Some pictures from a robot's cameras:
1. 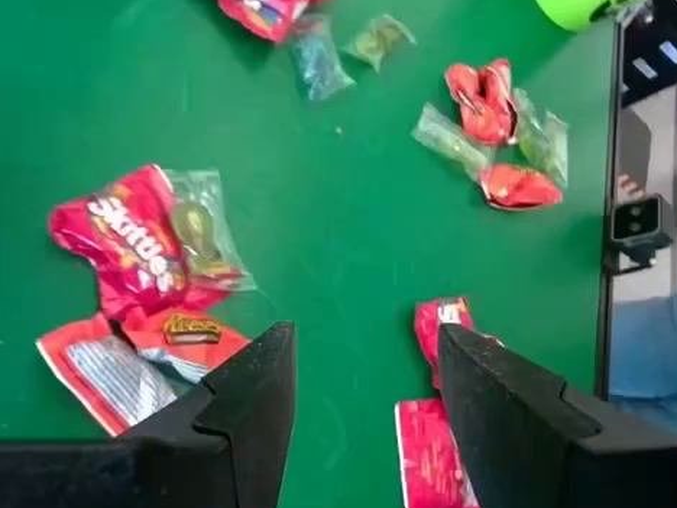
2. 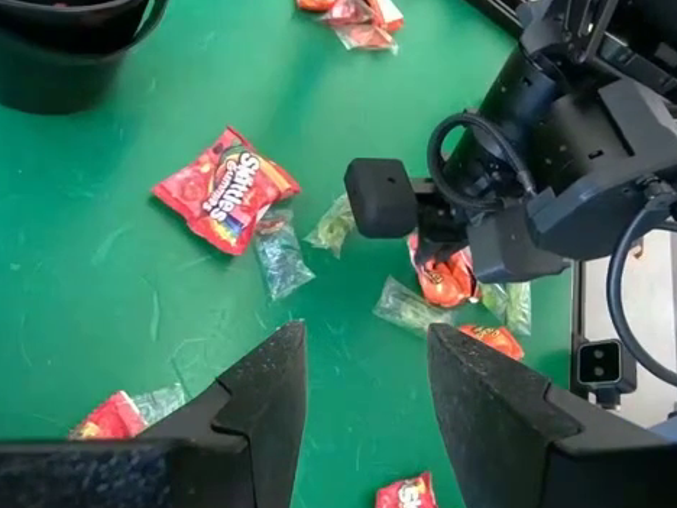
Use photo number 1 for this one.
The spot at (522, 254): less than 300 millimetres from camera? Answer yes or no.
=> no
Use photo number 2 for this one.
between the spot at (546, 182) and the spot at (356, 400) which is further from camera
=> That would be the spot at (356, 400).
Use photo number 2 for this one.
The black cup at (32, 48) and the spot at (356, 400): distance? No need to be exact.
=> Roughly 303 millimetres.
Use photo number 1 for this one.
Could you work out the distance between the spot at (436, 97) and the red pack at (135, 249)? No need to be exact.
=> approx 274 millimetres
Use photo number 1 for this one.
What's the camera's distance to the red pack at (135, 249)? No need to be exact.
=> I'd say 234 millimetres.
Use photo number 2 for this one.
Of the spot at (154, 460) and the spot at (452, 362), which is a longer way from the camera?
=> The spot at (452, 362) is further.
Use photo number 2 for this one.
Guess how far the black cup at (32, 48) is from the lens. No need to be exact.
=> Looks like 235 millimetres.
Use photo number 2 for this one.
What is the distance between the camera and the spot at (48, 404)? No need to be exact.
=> Approximately 265 millimetres.
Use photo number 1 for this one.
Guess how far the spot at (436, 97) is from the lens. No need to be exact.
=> It's 392 millimetres away.
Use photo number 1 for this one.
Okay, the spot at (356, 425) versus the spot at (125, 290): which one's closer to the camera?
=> Going with the spot at (125, 290).
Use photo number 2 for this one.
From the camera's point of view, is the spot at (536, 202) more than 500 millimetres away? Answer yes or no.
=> no
